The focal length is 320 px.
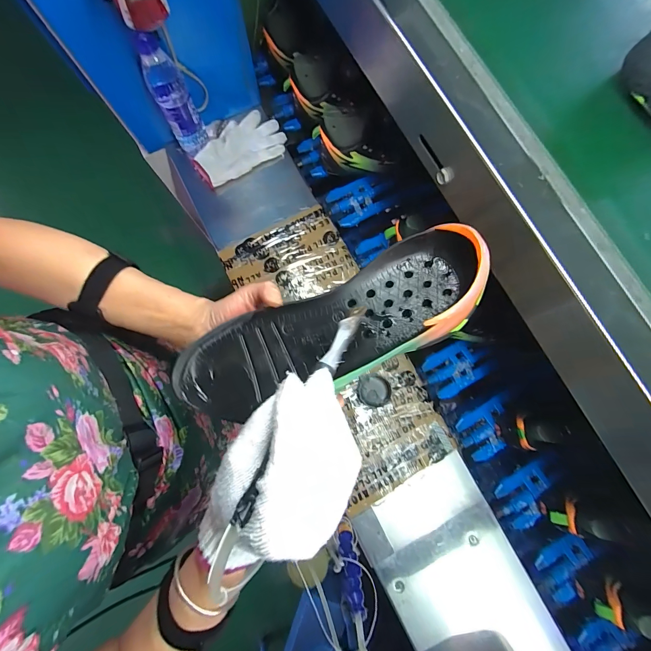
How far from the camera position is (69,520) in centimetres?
19.2

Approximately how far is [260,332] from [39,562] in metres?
0.202

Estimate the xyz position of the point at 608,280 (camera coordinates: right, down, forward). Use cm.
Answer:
(23.2, -3.7, 26.3)

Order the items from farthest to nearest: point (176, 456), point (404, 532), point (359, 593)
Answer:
point (404, 532), point (359, 593), point (176, 456)

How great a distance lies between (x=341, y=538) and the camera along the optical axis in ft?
1.796

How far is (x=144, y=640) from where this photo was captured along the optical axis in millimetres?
279

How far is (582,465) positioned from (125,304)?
78.5 cm

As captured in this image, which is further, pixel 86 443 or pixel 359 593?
pixel 359 593

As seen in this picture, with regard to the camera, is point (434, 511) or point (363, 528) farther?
point (434, 511)

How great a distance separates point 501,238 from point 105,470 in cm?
68.7

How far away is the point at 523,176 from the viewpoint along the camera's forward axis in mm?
282

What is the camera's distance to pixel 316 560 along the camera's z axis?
0.606m

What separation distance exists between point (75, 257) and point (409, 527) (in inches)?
53.74

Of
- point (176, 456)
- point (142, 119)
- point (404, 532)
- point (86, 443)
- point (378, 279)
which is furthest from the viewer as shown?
point (404, 532)

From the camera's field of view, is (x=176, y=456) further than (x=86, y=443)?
Yes

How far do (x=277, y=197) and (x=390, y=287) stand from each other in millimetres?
512

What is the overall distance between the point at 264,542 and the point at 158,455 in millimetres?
207

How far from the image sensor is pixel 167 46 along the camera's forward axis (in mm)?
542

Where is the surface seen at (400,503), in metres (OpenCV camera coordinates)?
(0.308, 0.734, 1.325)

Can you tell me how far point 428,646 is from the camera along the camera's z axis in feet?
2.511

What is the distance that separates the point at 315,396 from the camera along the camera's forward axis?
0.705ft

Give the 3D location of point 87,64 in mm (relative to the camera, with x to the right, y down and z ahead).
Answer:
(-395, -434, 533)

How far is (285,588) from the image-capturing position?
51.84 inches
